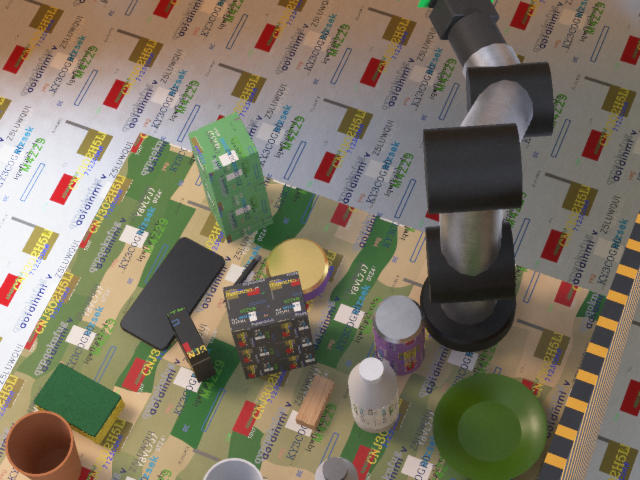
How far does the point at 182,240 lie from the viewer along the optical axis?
6.963ft

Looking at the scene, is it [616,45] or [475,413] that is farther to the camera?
[616,45]

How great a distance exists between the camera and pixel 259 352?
1961 millimetres

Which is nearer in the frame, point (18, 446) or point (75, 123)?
point (18, 446)

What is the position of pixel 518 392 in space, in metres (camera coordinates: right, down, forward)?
(0.258, 0.198, 1.985)

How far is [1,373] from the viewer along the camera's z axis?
296.8 cm

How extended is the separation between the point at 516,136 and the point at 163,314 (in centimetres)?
60.8

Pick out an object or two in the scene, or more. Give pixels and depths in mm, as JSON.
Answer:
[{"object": "block", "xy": [315, 402], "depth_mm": 1993}, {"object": "cup", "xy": [43, 447], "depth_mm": 1990}]

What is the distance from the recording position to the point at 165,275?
2101 mm

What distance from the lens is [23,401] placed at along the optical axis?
6.703 ft

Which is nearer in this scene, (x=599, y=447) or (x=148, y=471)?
(x=148, y=471)

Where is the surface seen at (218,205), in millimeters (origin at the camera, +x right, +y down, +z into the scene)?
(-134, -46, 2020)

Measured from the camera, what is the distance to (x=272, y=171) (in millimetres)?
3122

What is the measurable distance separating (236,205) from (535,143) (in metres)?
1.209

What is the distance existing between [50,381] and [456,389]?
0.534 metres

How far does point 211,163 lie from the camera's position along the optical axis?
1944 millimetres

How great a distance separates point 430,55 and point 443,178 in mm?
1553

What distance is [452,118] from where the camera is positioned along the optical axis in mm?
3147
